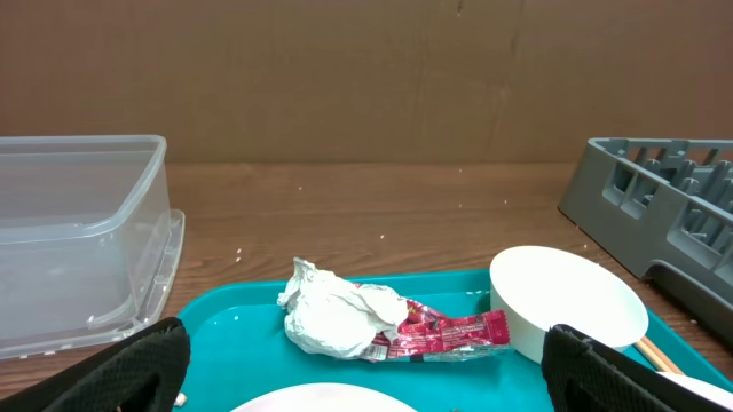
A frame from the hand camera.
Query: Suppose someone pokes the white bowl at (553, 290) so it slides left in the picture; does it go away from the centre or toward the centre of the frame?
A. away from the centre
B. toward the centre
Result: B
Query: To move the grey dish rack at (647, 200) toward the middle of the image, do I slide it right or left?
A. right
B. left
Result: B
